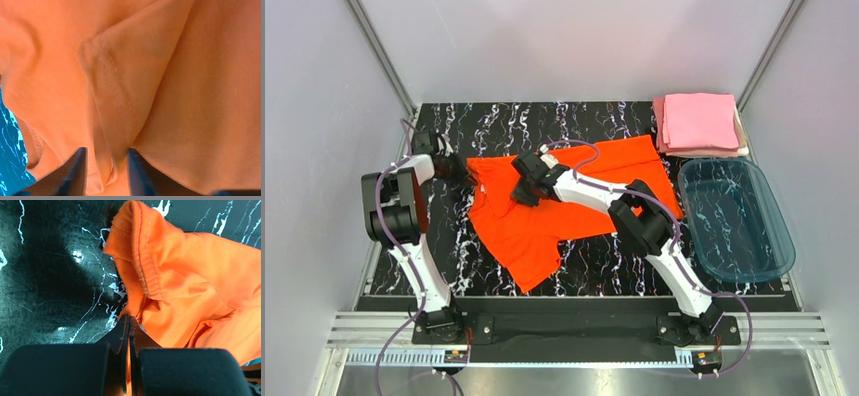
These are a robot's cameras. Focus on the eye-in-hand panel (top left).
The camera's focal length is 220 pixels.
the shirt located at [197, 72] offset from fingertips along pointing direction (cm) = 1
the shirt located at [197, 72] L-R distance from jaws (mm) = right: 46
